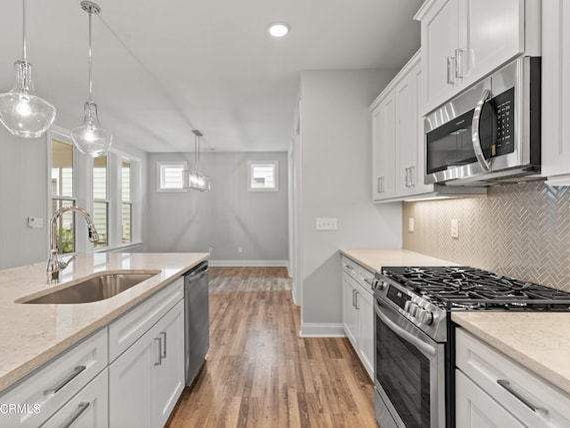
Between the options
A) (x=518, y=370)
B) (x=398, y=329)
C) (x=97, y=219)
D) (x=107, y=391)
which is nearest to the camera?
(x=518, y=370)

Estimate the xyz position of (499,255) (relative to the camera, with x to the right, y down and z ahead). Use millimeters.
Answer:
(1222, 235, 2040)

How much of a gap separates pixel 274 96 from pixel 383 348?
10.7 ft

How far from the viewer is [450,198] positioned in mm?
2603

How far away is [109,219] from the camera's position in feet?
21.2

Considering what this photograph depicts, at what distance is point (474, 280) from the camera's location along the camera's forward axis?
6.07 feet

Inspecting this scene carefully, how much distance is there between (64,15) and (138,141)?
4619mm

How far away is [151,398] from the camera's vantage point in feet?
5.47

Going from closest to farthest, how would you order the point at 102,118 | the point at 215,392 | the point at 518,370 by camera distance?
the point at 518,370
the point at 215,392
the point at 102,118

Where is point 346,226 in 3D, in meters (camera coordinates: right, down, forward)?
(0.61, 0.12, 3.53)

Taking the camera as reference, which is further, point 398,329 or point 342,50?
point 342,50

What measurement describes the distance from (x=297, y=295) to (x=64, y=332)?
3768 mm

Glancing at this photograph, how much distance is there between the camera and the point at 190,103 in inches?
177

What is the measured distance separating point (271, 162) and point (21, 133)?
636cm

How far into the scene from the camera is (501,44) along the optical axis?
1.41m

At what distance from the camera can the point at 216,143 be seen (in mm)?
7137

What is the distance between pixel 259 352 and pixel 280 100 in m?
3.00

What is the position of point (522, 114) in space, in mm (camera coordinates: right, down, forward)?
(876, -367, 1323)

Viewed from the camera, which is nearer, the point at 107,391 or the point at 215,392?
the point at 107,391

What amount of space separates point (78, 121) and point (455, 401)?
584 centimetres

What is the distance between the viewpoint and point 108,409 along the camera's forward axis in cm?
122

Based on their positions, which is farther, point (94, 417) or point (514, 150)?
point (514, 150)

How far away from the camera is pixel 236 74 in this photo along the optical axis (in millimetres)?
3567
